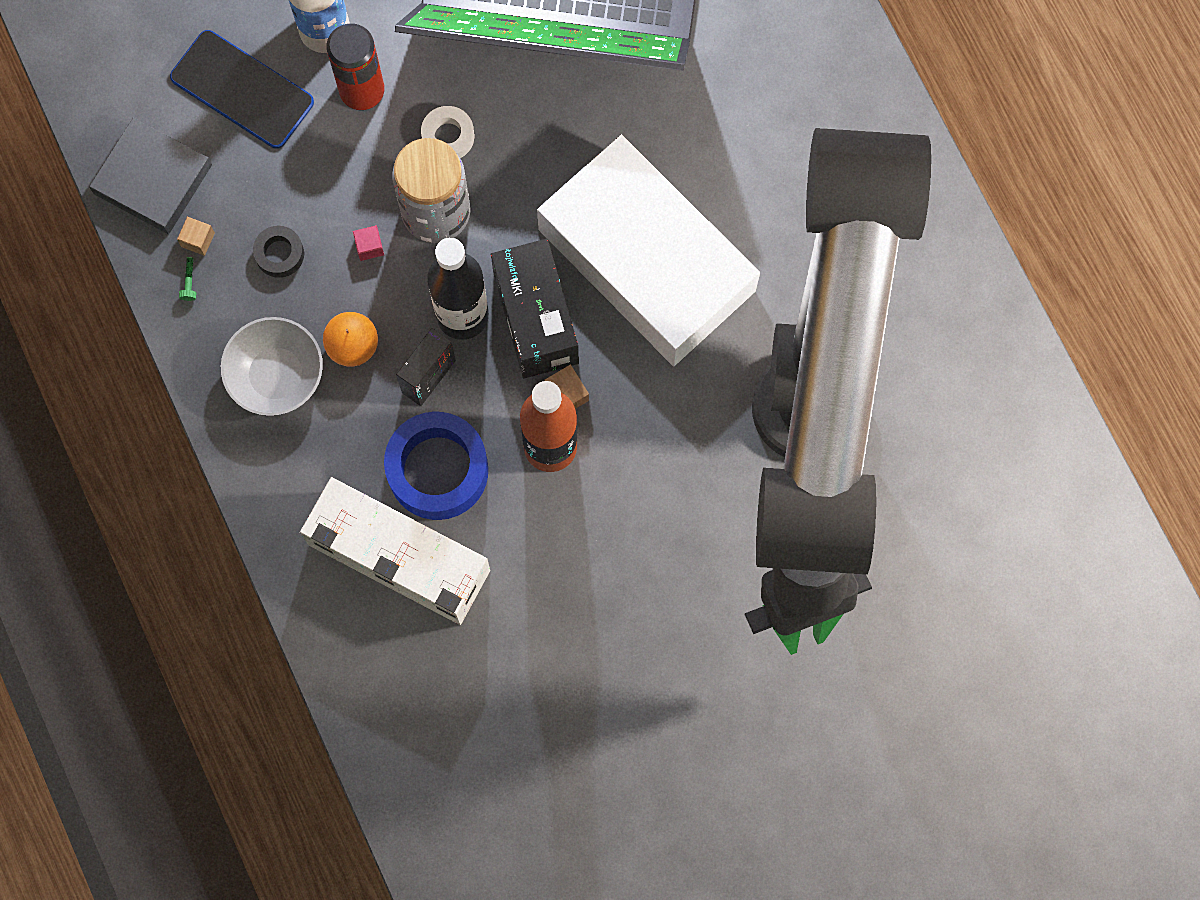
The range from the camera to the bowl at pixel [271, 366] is two hundred fifty-three centimetres.
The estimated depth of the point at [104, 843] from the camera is two hundred eleven centimetres.
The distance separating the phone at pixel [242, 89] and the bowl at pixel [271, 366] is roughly thirty-three centimetres.
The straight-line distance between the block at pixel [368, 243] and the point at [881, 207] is seventy-seven centimetres.
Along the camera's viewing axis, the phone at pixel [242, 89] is two hundred sixty centimetres out.
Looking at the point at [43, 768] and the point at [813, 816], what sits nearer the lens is the point at [43, 768].
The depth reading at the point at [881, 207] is one hundred ninety-seven centimetres.
